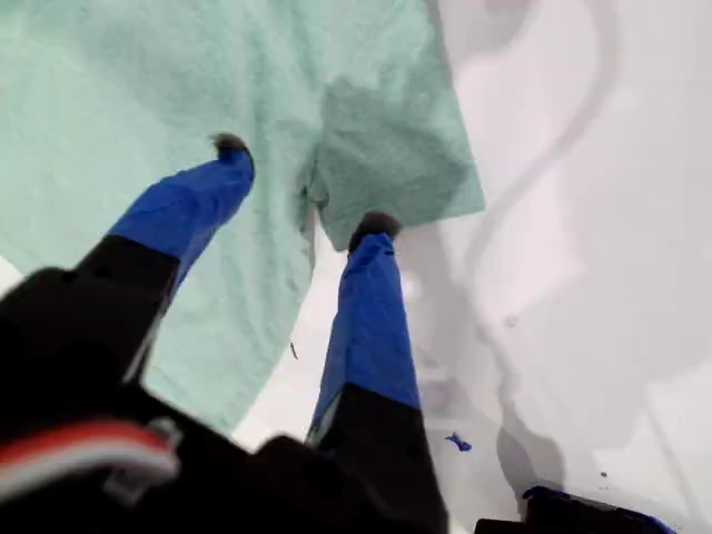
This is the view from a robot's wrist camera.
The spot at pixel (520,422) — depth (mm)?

Depth: 295 mm.

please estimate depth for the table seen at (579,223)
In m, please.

The camera is 0.26 m from the table seen at (579,223).

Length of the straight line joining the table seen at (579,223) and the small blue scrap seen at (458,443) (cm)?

Straight line: 14 cm.

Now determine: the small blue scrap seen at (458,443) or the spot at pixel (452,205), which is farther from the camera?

the small blue scrap seen at (458,443)

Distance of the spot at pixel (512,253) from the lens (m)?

Maybe 0.27 m.

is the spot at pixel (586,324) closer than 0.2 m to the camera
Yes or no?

No.

